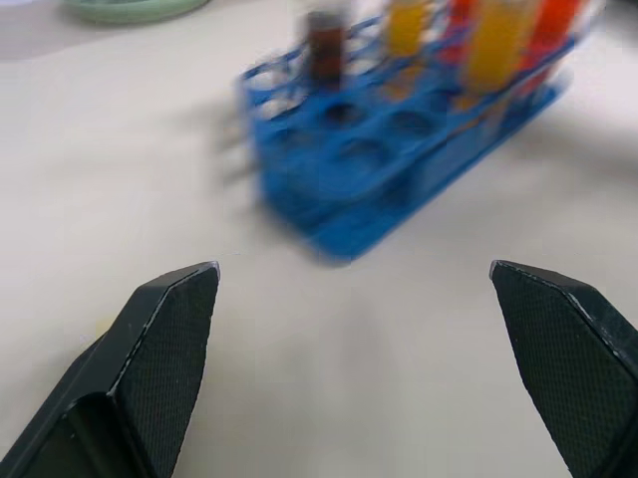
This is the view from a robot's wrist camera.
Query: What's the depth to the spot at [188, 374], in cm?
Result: 7.9 cm.
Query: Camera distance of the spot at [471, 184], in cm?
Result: 24.1 cm.
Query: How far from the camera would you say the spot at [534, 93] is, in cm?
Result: 27.6 cm.
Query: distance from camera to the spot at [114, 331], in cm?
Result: 6.5 cm.
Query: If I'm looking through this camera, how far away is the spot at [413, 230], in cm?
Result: 21.7 cm.
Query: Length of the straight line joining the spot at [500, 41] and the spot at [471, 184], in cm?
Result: 8.1 cm.
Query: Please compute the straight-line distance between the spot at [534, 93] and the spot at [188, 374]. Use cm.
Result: 29.7 cm.
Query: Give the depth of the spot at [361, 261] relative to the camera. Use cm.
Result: 20.4 cm.
